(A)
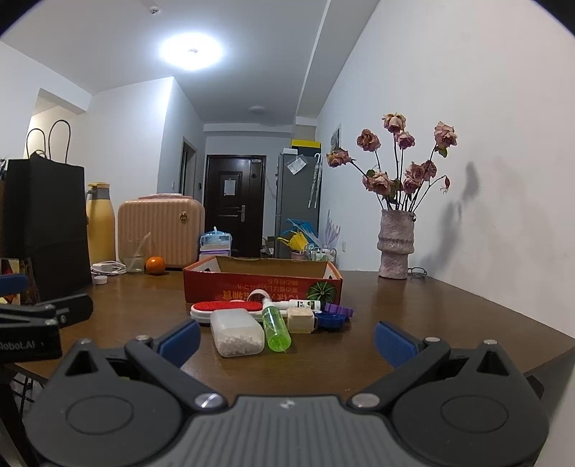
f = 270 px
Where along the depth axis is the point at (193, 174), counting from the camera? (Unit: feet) Approx. 14.2 ft.
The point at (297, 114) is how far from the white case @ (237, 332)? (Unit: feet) Approx. 13.7 ft.
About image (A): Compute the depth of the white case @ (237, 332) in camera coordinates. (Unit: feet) Approx. 1.1 ft.
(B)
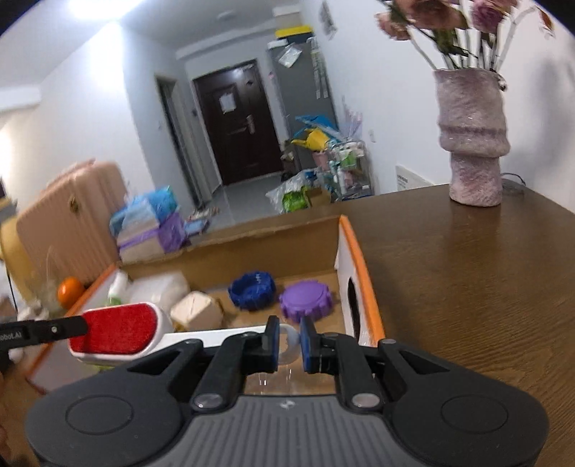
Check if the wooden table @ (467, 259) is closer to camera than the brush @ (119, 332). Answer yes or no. No.
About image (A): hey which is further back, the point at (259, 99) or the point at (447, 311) The point at (259, 99).
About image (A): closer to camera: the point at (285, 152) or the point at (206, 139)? The point at (285, 152).
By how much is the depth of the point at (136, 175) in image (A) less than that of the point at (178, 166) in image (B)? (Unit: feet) 1.4 ft.
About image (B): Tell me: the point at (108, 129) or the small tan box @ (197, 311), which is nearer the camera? The small tan box @ (197, 311).
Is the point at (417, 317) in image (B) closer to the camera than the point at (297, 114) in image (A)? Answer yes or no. Yes.
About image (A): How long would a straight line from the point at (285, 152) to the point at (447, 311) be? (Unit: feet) Approx. 10.6 ft.
